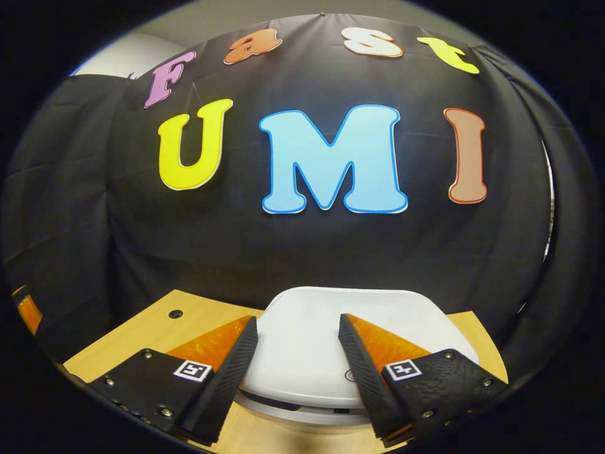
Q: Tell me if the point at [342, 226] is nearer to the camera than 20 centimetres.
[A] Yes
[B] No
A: [B] No
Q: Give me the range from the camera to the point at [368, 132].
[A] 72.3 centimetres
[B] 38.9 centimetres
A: [B] 38.9 centimetres
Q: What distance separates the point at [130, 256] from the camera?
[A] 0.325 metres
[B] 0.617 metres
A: [B] 0.617 metres
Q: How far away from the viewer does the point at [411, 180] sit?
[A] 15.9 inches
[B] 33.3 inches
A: [A] 15.9 inches
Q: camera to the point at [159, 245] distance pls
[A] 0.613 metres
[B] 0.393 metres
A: [A] 0.613 metres
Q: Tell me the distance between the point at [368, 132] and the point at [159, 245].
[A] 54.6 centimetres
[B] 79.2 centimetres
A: [B] 79.2 centimetres
